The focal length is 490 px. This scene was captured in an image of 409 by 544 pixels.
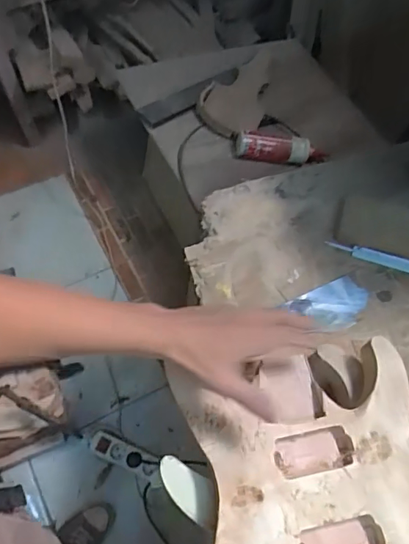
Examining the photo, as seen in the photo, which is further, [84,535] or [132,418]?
[132,418]

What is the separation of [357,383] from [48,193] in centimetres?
121.3

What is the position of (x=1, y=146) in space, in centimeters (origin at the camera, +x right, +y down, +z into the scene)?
(-65.6, -40.4, 159.0)

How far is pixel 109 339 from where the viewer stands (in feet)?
1.416

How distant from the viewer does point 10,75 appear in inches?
53.34

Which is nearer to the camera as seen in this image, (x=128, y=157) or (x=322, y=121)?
(x=322, y=121)

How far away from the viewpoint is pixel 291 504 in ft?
1.602

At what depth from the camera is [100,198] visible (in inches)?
62.45

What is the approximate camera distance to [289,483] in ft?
1.628

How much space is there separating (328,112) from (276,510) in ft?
3.875

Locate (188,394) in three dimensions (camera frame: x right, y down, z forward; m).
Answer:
(-0.017, 0.133, 0.533)

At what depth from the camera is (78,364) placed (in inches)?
50.90

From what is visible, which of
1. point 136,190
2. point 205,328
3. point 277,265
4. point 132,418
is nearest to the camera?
point 205,328

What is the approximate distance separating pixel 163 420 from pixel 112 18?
1.129 metres

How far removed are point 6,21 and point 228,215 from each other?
34.88 inches

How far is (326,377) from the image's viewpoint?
631 mm

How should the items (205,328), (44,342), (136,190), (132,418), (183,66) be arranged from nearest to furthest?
(44,342)
(205,328)
(132,418)
(183,66)
(136,190)

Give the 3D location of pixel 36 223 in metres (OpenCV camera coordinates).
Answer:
(-0.520, -0.149, 1.525)

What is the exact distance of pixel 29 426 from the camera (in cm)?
113.8

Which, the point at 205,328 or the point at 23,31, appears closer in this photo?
the point at 205,328

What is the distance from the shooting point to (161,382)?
50.85 inches

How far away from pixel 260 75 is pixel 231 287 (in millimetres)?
902

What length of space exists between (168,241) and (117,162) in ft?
1.070
